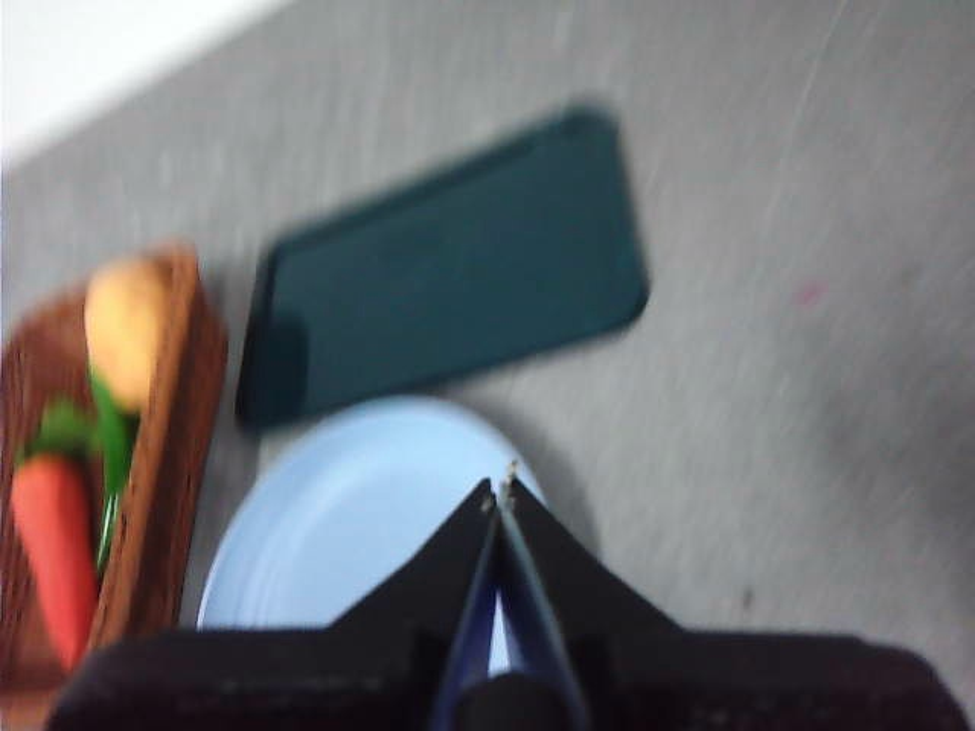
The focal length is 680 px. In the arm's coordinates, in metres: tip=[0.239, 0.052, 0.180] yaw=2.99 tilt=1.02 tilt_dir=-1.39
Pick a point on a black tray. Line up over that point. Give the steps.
Black tray: at (451, 282)
Spot straight below the gripper: (716, 670)
Error right in the image ≈ -0.113 m
Error up in the image ≈ 0.209 m
Image right, in the arm's axes = (cos(yaw), sin(yaw)) = (cos(2.99), sin(2.99)) = (-0.989, 0.151)
Image up, in the arm's axes = (-sin(yaw), cos(yaw)) = (-0.151, -0.989)
Move = error right × image right + error up × image up = -0.113 × (-0.989, 0.151) + 0.209 × (-0.151, -0.989) = (0.080, -0.224) m
New position = tip + move = (0.239, 0.052) + (0.080, -0.224) = (0.319, -0.172) m
Distance to move = √(0.080² + (-0.224)²) = 0.238 m
Lined up before moving (within 0.02 m)? 0.238 ≥ 0.02, so no
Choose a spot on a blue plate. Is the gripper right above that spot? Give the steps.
Blue plate: at (352, 512)
Spot straight below the gripper: (716, 670)
Error right in the image ≈ -0.177 m
Error up in the image ≈ 0.087 m
Image right, in the arm's axes = (cos(yaw), sin(yaw)) = (cos(2.99), sin(2.99)) = (-0.989, 0.151)
Image up, in the arm's axes = (-sin(yaw), cos(yaw)) = (-0.151, -0.989)
Move = error right × image right + error up × image up = -0.177 × (-0.989, 0.151) + 0.087 × (-0.151, -0.989) = (0.162, -0.113) m
New position = tip + move = (0.239, 0.052) + (0.162, -0.113) = (0.401, -0.061) m
Distance to move = √(0.162² + (-0.113)²) = 0.198 m
Lined up (within 0.02 m)? 0.198 ≥ 0.02, so no
